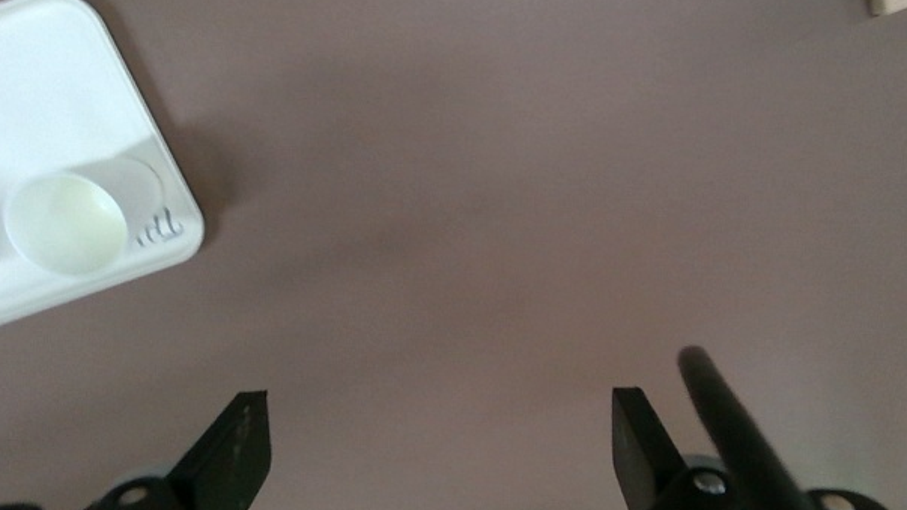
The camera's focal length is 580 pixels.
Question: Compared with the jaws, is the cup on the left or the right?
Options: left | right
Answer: left

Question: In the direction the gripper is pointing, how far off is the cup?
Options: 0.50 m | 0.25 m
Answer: 0.25 m

